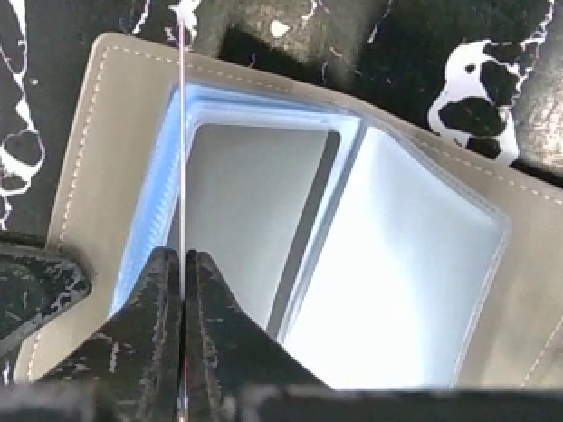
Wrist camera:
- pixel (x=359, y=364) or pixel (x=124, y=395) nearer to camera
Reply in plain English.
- Pixel (x=124, y=395), it seems.
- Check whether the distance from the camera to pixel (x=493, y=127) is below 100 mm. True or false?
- false
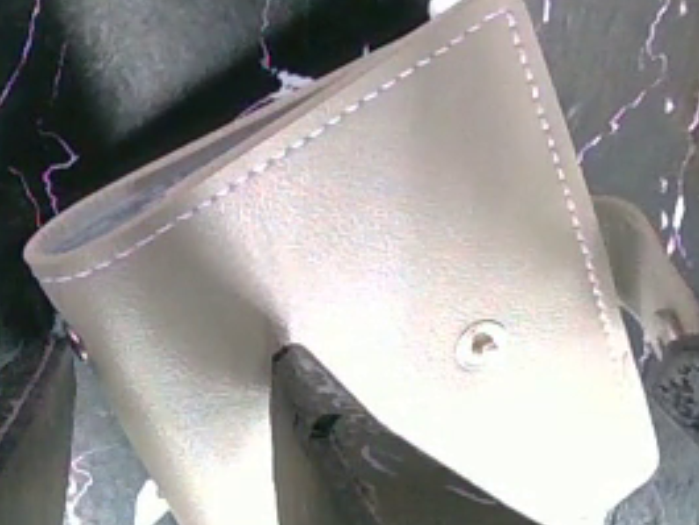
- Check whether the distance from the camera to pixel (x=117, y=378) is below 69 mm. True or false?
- false
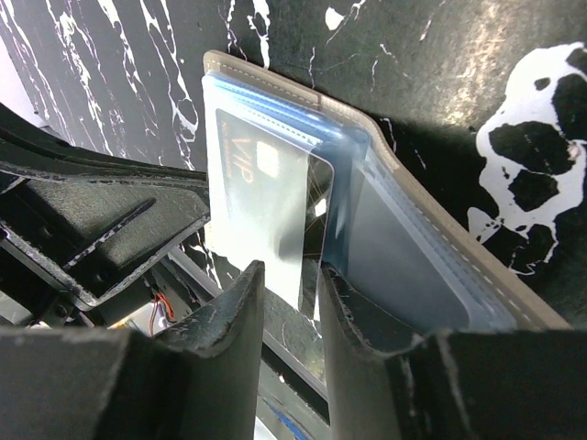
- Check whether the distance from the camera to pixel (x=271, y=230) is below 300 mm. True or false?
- true
